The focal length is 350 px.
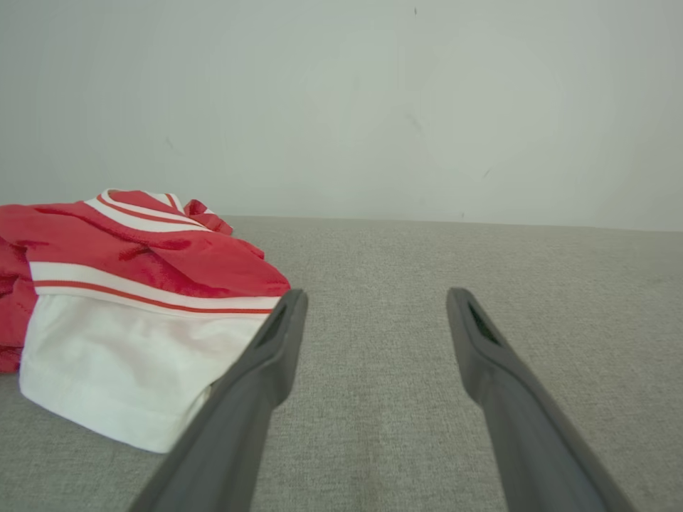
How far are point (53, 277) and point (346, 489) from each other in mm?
187

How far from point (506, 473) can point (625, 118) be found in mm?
814

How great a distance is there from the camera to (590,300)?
0.914 feet

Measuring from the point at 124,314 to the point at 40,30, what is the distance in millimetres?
581

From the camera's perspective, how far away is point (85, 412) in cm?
17.6

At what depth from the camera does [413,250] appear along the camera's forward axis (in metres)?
0.340

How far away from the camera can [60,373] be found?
0.597 feet

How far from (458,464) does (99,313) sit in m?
0.212

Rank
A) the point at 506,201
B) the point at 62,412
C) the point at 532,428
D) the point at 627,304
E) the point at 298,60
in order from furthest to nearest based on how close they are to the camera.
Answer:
the point at 506,201, the point at 298,60, the point at 627,304, the point at 62,412, the point at 532,428

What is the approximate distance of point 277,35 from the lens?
1.731 feet

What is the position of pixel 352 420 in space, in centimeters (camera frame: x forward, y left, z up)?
(19.2, -0.6, -8.9)

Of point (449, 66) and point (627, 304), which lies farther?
point (449, 66)

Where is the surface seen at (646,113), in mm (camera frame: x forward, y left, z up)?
(612, -588, 276)

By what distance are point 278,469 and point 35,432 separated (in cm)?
13.0

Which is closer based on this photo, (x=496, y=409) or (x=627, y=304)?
(x=496, y=409)

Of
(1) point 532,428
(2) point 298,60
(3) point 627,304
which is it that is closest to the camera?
(1) point 532,428

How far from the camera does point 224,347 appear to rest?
0.710ft

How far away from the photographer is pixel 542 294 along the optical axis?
283mm

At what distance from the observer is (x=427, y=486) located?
0.167m

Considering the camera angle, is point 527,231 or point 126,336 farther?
point 527,231

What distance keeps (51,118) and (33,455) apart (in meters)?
0.629

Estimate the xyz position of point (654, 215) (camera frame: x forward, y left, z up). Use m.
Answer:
(0.747, -0.726, 0.093)

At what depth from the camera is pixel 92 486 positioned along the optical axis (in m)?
0.167
